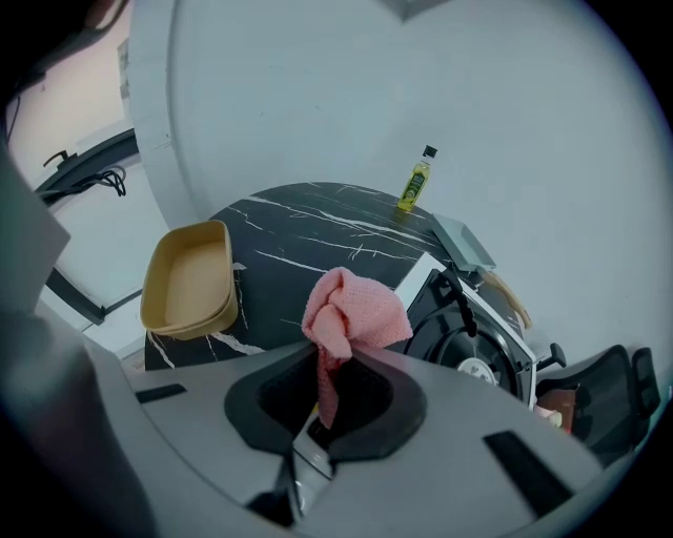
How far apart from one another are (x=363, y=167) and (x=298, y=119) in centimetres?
46.4

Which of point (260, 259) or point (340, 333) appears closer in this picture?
point (340, 333)

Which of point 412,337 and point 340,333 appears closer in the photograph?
point 340,333

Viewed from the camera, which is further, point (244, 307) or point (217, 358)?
point (244, 307)

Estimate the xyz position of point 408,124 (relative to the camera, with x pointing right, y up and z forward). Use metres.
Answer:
(0.354, 0.676, 0.569)

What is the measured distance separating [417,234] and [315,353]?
1.353ft

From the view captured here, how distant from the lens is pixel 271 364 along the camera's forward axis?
6.7cm

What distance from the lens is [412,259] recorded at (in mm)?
325

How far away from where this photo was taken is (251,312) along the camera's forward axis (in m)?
0.190

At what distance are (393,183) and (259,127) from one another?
0.689 meters

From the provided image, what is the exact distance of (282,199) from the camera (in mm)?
380

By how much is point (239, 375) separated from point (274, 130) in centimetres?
71.5

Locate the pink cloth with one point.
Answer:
(354, 308)

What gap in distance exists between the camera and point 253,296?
0.205m

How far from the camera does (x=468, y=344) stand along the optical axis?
0.405 ft

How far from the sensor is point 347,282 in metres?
0.101

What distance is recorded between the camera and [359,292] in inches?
3.91

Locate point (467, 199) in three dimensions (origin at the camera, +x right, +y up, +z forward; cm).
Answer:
(59.2, 29.6, 55.4)
